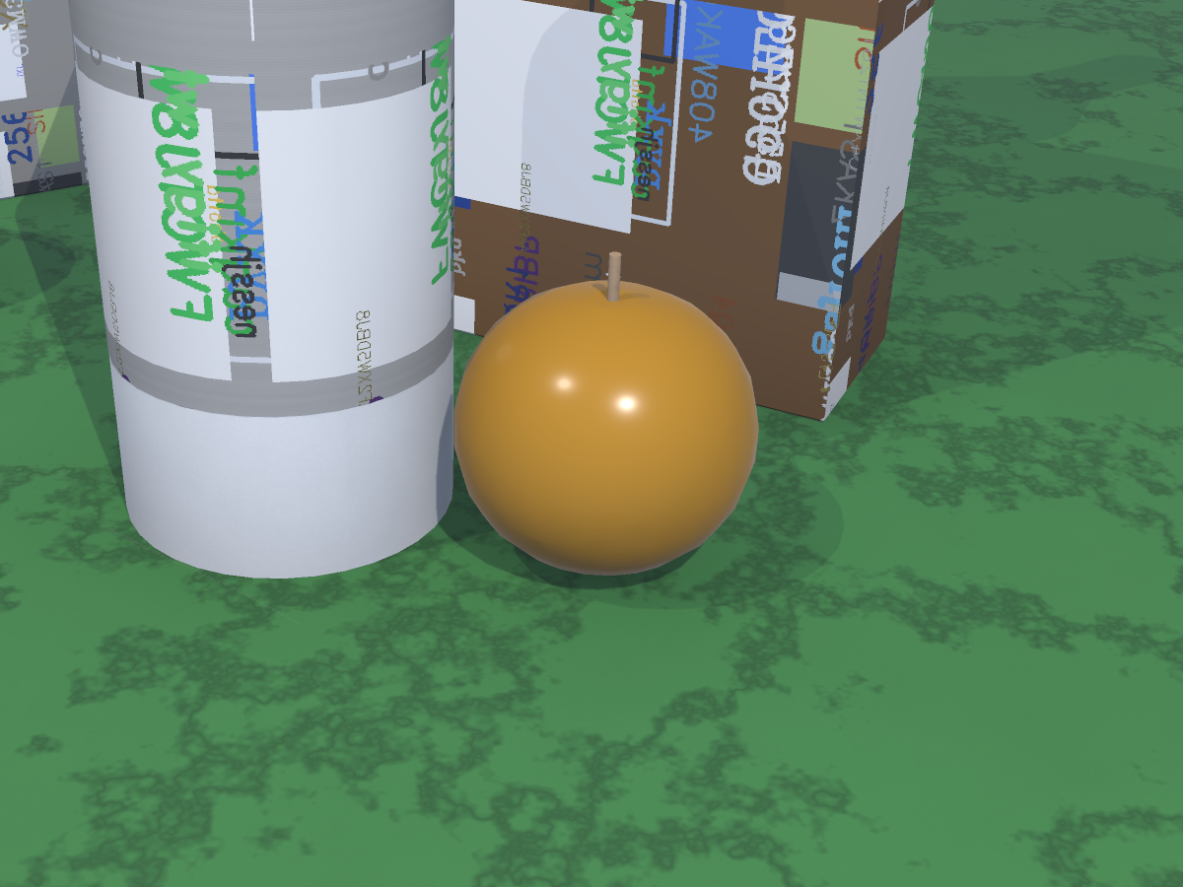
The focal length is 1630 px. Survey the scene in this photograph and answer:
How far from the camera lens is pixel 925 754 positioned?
311 mm

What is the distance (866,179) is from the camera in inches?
15.80

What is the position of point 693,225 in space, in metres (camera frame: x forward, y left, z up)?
(0.416, -0.026, 0.056)

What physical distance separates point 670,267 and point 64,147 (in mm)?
232

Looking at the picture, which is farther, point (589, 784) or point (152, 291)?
point (152, 291)

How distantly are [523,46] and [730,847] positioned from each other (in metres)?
0.218

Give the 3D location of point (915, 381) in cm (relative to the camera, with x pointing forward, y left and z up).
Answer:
(44.8, -8.9, 1.7)

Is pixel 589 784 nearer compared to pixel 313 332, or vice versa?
pixel 589 784

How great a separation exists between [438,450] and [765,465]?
8.7 centimetres

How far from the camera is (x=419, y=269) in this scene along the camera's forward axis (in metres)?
0.336

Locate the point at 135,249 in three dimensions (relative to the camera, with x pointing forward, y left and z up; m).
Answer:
(0.323, 0.090, 0.038)

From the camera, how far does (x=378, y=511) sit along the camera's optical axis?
0.354 metres

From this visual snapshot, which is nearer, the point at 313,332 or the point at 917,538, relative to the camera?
the point at 313,332

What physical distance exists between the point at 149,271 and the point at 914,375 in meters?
0.219

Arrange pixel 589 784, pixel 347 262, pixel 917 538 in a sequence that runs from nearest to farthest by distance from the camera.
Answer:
1. pixel 589 784
2. pixel 347 262
3. pixel 917 538

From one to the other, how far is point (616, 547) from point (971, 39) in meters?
0.501

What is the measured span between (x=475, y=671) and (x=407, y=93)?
0.115 metres

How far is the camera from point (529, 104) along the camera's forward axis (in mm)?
421

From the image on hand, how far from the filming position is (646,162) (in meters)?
0.414

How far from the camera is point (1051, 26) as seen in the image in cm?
78.3

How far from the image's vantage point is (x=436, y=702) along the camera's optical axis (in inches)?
12.55

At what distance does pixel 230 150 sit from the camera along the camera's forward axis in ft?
1.000

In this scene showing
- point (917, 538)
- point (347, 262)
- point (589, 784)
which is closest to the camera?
point (589, 784)
